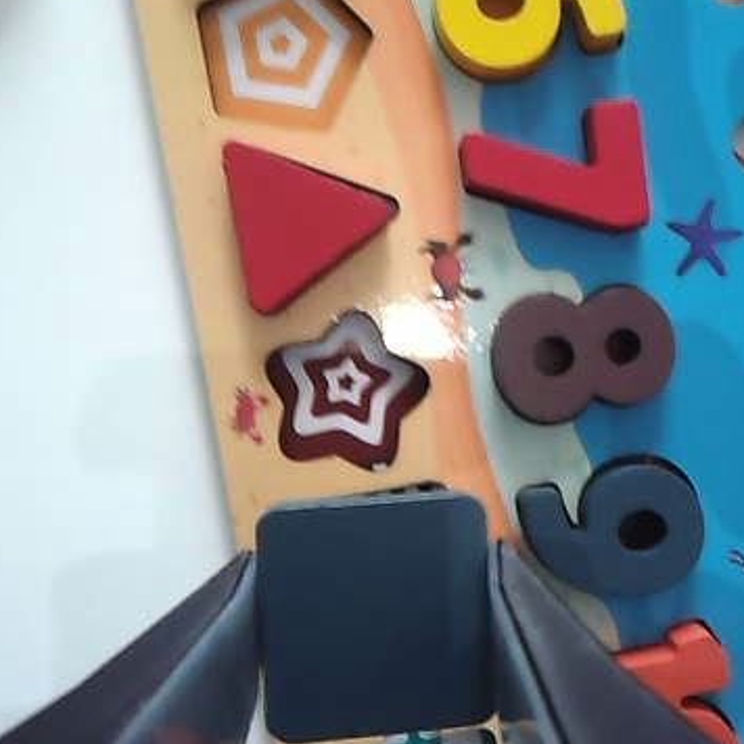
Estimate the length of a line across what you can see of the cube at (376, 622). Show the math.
True size ≈ 2.9 cm
Endpoints: (363, 497), (388, 734)
Apparent size = √((388 − 363)² + (734 − 497)²) = 238 px
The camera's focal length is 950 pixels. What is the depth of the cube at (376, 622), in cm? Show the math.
Distance from the camera = focal length × true size ÷ apparent size = 950 × 2.9 ÷ 238 = 11.6 cm
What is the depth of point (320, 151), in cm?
21.1
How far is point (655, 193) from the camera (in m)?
0.21
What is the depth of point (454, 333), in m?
0.21
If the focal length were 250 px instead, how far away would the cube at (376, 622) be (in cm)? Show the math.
Distance from the camera = focal length × true size ÷ apparent size = 250 × 2.9 ÷ 238 = 3.0 cm
